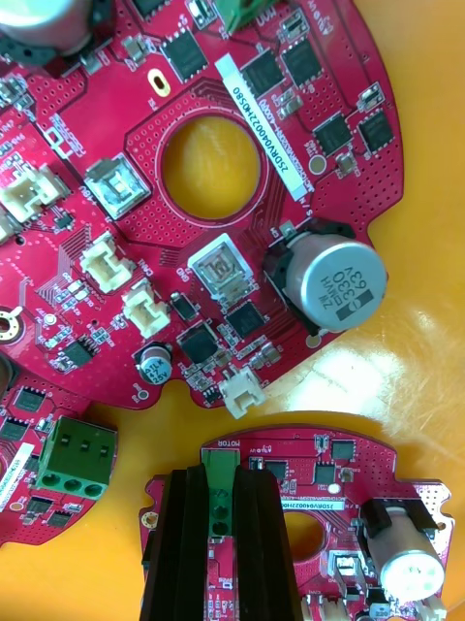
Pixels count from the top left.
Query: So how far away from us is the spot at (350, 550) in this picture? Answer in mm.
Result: 112
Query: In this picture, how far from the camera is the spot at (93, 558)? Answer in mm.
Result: 124
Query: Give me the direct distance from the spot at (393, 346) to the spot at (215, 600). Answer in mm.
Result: 94
